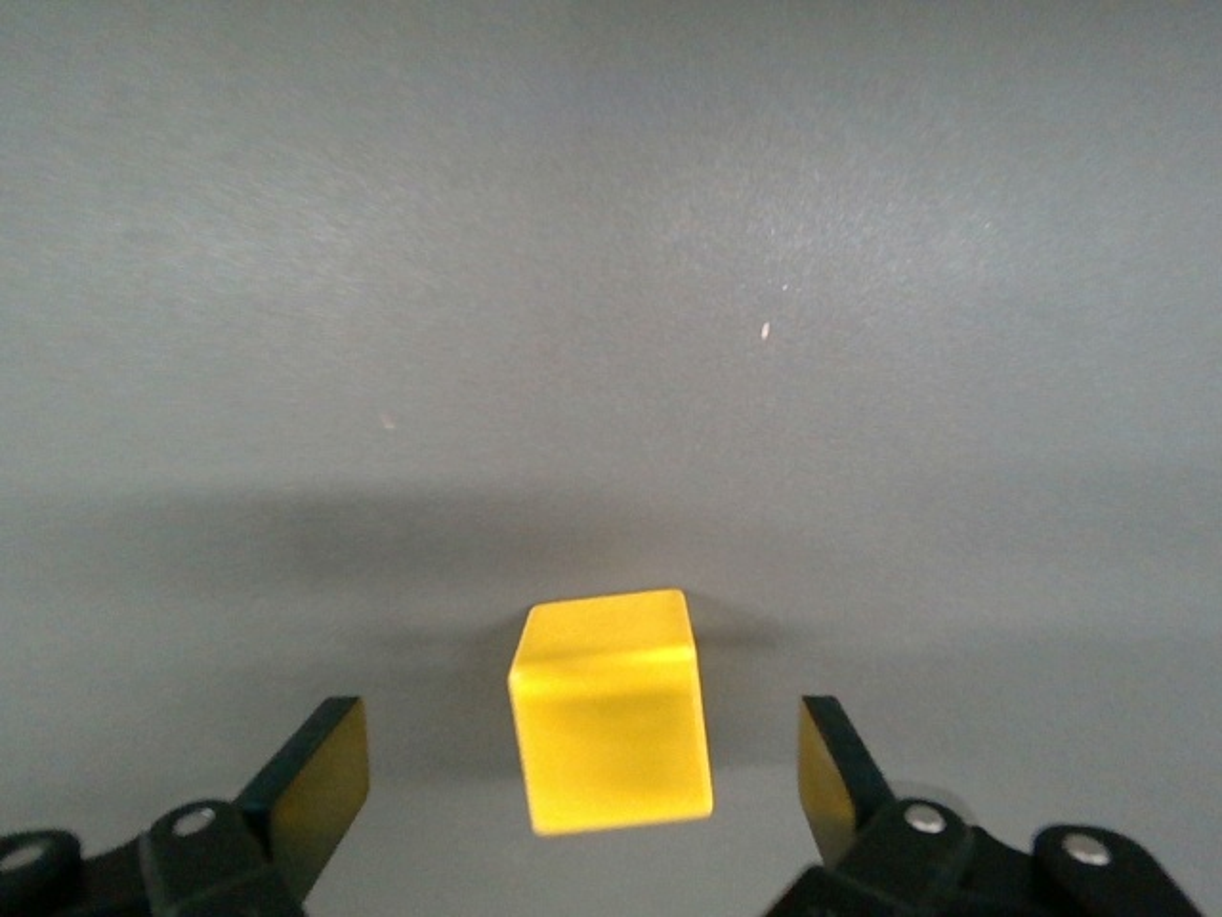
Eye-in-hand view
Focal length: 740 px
What's the block at (606, 711)'s width?
1.9 in wide.
Report the depth value at the block at (606, 711).
Around 7.4 in.
